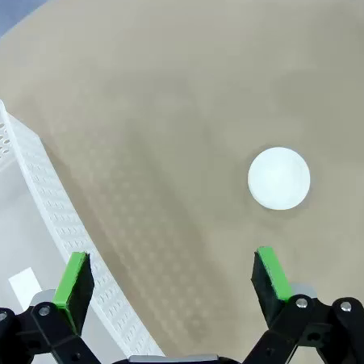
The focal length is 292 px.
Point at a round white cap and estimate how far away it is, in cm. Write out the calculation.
Pixel: (279, 179)
Edges: (279, 147), (279, 210)
Apparent size = 210 - 147 = 63 px
Actual size ≈ 5.4 cm
Distance from the camera = focal length × actual size / apparent size = 292 × 5.4 / 63 = 25.0 cm
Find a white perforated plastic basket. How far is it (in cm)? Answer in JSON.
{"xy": [14, 195], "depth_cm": 26.8}
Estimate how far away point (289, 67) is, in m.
0.260
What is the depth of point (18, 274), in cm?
25.8
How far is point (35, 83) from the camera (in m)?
0.284
